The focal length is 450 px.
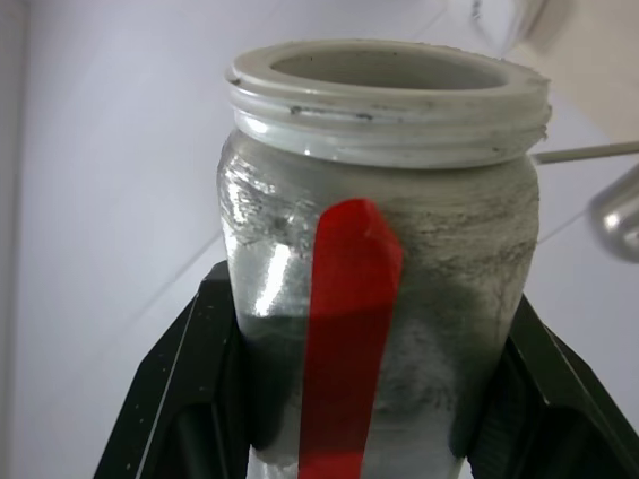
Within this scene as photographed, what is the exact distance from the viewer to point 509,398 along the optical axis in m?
0.064

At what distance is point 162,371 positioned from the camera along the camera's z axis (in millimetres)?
62

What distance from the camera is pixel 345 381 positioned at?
61 millimetres

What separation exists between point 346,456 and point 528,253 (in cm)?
4.0

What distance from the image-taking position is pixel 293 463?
0.232ft

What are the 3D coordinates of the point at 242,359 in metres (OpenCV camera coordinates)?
(-0.012, 0.018, 0.069)

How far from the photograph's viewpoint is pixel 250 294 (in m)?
0.063

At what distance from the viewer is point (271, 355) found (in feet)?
0.208

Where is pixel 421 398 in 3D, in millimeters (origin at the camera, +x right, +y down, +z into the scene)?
(14, 22, 62)

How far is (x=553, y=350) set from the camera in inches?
2.56

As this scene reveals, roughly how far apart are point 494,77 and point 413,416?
0.052 m

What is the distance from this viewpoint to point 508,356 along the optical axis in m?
0.065

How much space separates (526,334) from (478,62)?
43mm

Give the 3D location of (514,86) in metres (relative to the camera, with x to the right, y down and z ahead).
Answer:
(0.027, -0.021, 0.060)

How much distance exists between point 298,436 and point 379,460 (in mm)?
13

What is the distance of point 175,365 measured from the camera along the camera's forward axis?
0.062 meters

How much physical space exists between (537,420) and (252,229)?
46 millimetres

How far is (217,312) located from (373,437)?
3.0 centimetres
